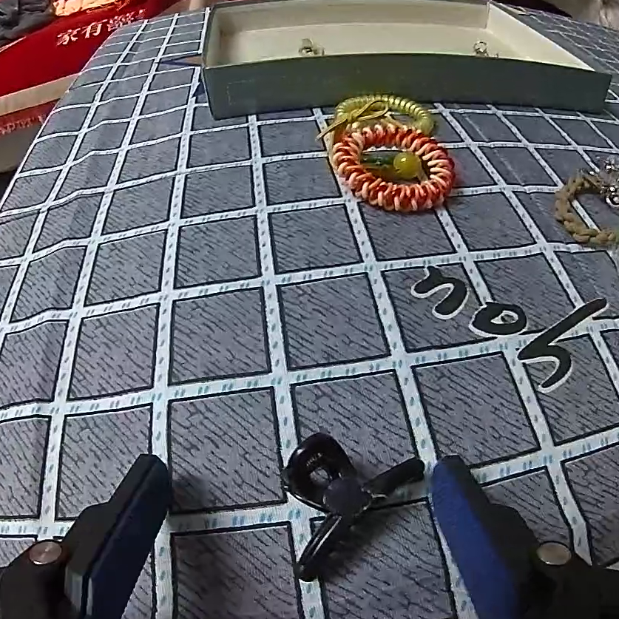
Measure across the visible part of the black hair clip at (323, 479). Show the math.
True size: about 2.3 cm
Endpoints: (295, 450), (359, 518)
Size in the image = sqrt((359 - 295)^2 + (518 - 450)^2) = 93 px
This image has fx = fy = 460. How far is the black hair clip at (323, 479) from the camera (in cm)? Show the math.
Depth = focal length * true size / size in the image = 460 * 2.3 / 93 = 11.4 cm
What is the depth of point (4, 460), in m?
0.13
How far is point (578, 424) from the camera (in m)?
0.13
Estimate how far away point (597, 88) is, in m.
0.24
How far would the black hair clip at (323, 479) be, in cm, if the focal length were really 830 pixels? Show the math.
Depth = focal length * true size / size in the image = 830 * 2.3 / 93 = 20.5 cm
